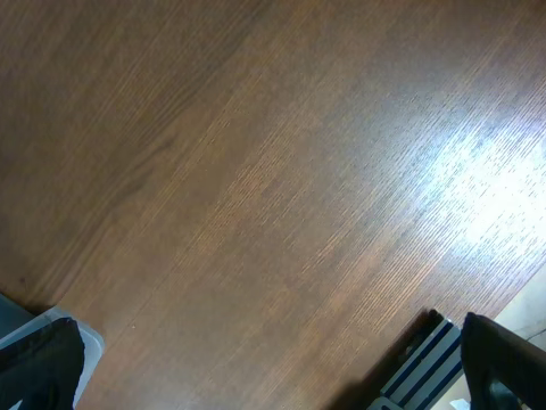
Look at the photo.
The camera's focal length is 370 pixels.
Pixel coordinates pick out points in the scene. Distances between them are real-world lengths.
[request] Any idea how far point (241, 372) is from point (520, 317)? A rough figure will do.
[reply] 31 cm
[request] What's the distance from my viewpoint to point (241, 372)? A rough figure will do.
[reply] 40 cm
[request] How far back from the lens is point (230, 132)? A rough figure will do.
[reply] 35 cm
[request] I need the actual distance from point (230, 132) to point (375, 157), not the on-screen one. A rough figure will do.
[reply] 14 cm
[request] Estimate the camera's range to point (402, 123). A rough figure will do.
[reply] 36 cm
[request] What's the distance from my viewpoint to point (532, 244)? A rough figure will do.
[reply] 39 cm
[request] What's the z-distance of point (71, 197) from the camera? A rough figure will do.
[reply] 35 cm
[request] Give the 3D distance separating point (402, 123) and point (71, 197). A rough figure will do.
[reply] 33 cm
